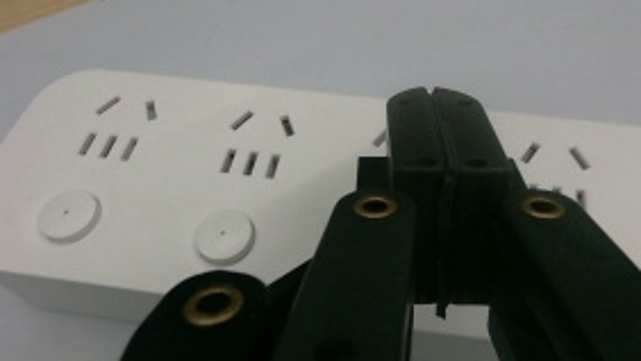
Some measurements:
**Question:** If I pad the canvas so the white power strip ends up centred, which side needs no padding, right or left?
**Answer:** right

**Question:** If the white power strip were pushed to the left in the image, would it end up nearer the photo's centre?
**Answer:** no

